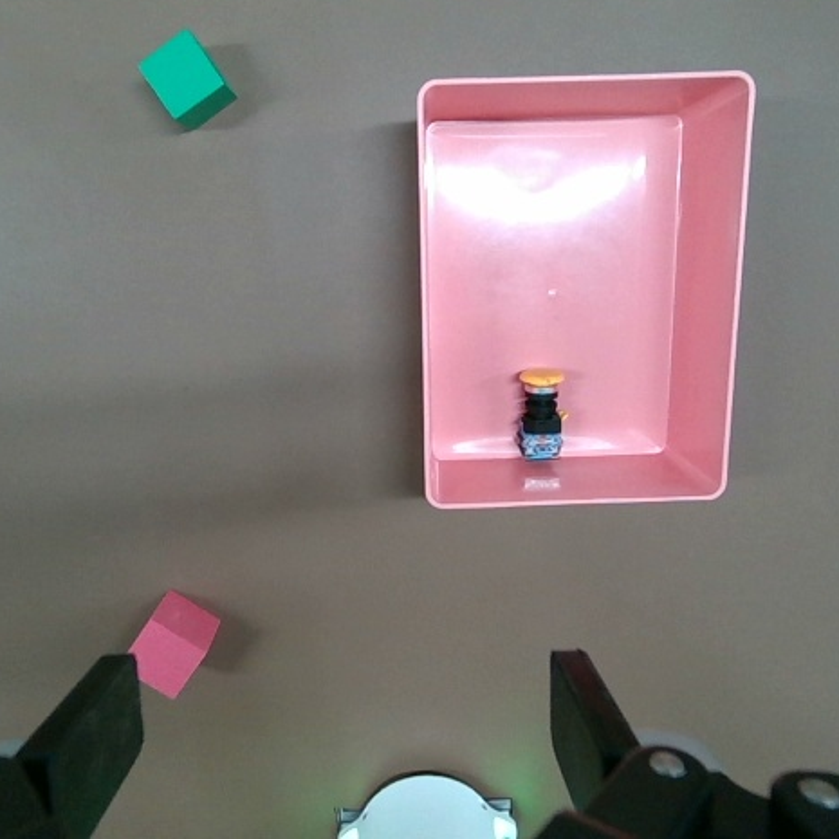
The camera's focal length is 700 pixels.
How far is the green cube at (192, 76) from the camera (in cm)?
54.2
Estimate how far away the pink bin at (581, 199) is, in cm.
55.1
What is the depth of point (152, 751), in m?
0.742
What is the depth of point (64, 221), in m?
0.614
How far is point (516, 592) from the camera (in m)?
0.696
